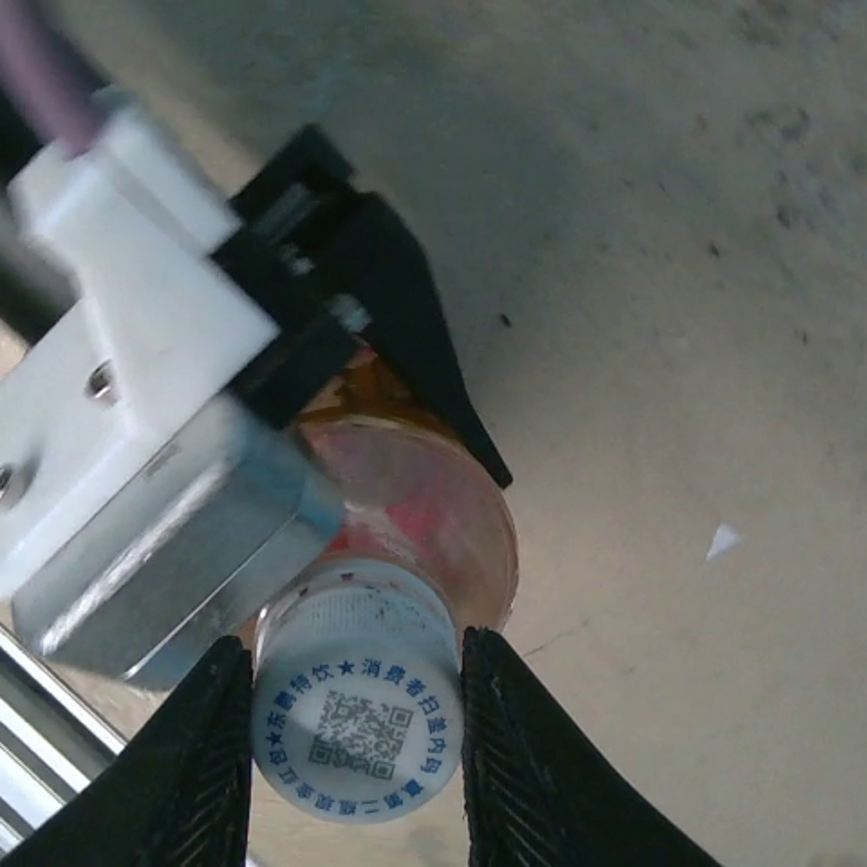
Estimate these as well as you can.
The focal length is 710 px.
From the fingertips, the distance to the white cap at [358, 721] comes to 0.7 cm.
